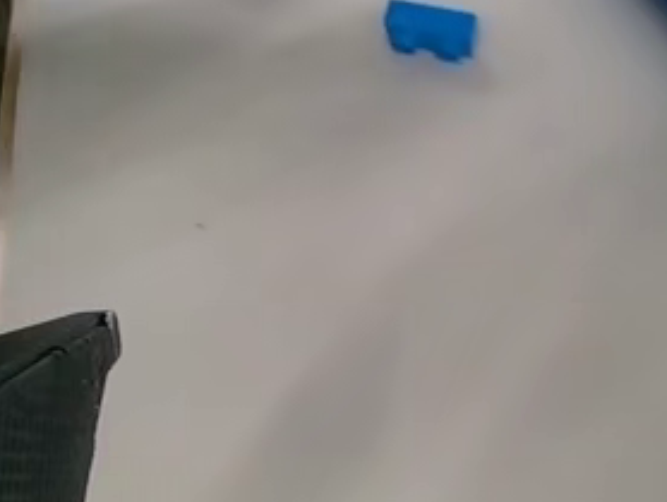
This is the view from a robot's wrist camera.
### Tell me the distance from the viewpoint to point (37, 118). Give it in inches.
It's roughly 11.2in from the lens.

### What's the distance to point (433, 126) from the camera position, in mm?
285mm.

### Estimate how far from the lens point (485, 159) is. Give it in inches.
Looks like 10.7in.

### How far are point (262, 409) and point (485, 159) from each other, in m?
They're about 0.109m apart.

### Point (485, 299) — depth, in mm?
Around 228mm.

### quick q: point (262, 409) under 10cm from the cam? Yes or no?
no

